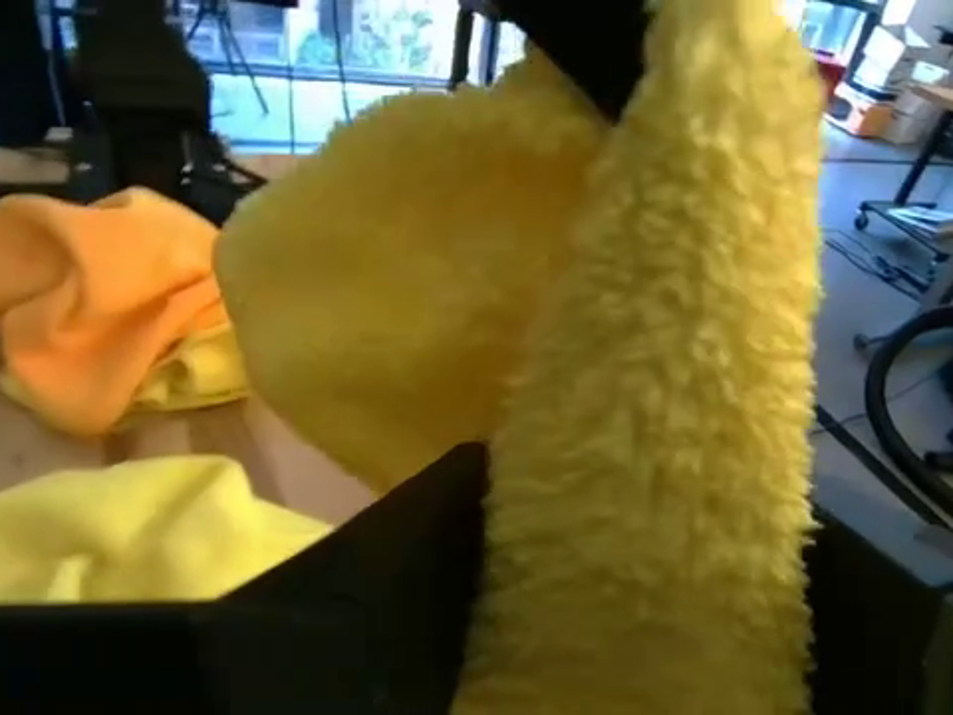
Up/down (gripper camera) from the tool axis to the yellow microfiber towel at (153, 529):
Down.
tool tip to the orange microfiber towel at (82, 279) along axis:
252 mm.
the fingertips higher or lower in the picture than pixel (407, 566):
Higher.
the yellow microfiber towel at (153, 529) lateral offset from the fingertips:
Left 179 mm.
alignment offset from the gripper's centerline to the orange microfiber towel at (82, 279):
Left 276 mm; down 27 mm.
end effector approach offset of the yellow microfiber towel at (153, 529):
127 mm.
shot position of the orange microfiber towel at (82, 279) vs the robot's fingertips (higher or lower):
Higher.
